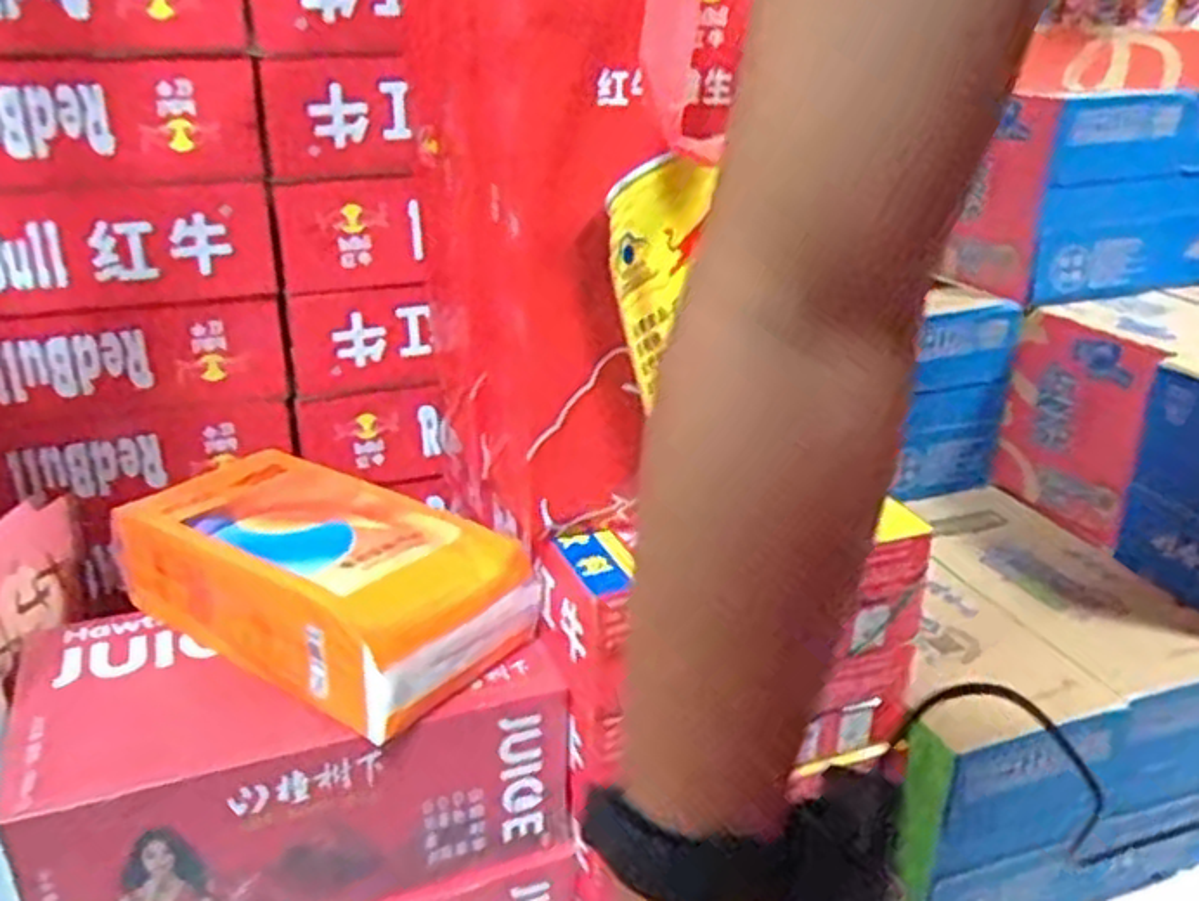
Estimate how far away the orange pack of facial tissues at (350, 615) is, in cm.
79.2
